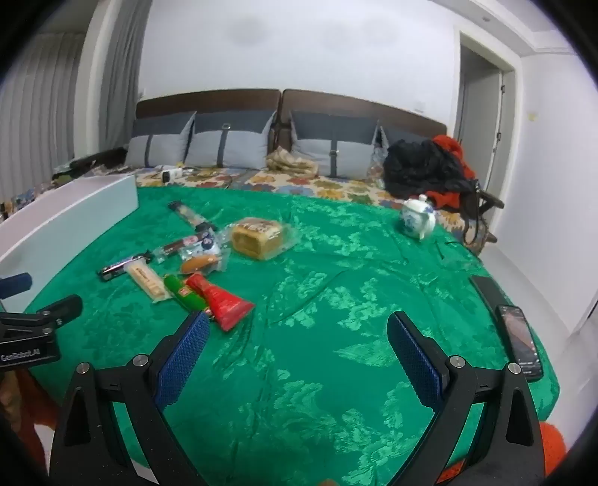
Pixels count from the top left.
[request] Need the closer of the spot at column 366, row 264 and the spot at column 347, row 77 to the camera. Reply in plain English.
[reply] I'd say the spot at column 366, row 264.
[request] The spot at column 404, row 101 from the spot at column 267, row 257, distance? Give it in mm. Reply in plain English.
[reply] They're about 1692 mm apart.
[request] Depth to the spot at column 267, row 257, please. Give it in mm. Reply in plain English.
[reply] Approximately 380 mm.
